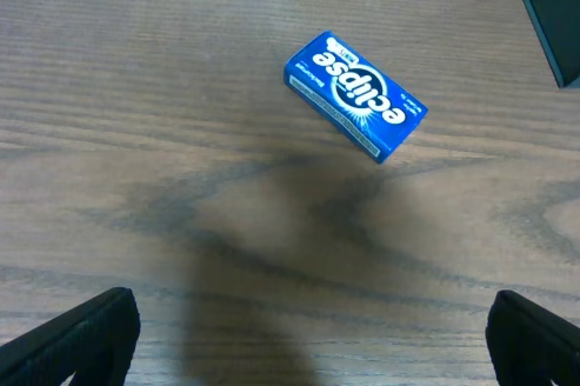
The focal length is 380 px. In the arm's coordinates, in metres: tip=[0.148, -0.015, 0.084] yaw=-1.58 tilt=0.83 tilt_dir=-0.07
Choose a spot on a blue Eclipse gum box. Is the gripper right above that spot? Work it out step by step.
Blue Eclipse gum box: pixel (350, 92)
Going straight down, the gripper lands at: (293, 317)
Offset right in the image ≈ 0.027 m
Offset up in the image ≈ 0.115 m
Image right, in the arm's axes = (cos(yaw), sin(yaw)) = (cos(-1.58), sin(-1.58)) = (-0.009, -1.000)
Image up, in the arm's axes = (-sin(yaw), cos(yaw)) = (1.000, -0.009)
Move = offset right * image right + offset up * image up = 0.027 * (-0.009, -1.000) + 0.115 * (1.000, -0.009) = (0.115, -0.028) m
Goal = tip + move = (0.148, -0.015) + (0.115, -0.028) = (0.263, -0.043) m
Distance to move = sqrt(0.115^2 + (-0.028)^2) = 0.118 m
Lined up (within 0.02 m)? 0.118 >= 0.02, so no
